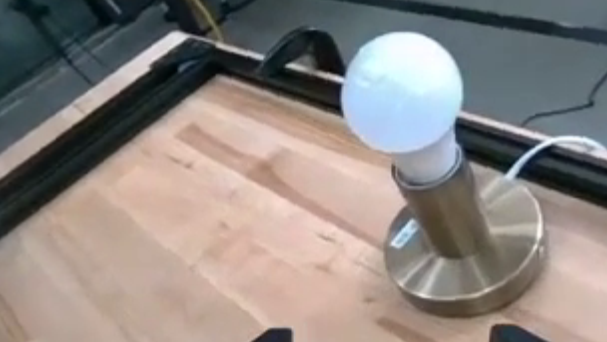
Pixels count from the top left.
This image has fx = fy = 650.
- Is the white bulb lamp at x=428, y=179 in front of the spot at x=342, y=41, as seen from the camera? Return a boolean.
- True
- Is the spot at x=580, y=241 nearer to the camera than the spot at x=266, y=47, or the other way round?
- The spot at x=580, y=241.
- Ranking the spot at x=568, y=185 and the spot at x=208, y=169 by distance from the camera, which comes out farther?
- The spot at x=208, y=169, by depth.
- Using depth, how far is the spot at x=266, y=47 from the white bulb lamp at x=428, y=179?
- About 2.473 m.
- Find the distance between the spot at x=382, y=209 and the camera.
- About 0.456 m.
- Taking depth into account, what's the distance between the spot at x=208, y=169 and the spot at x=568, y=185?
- Estimated: 0.316 m.
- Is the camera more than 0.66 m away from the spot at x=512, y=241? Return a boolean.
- False
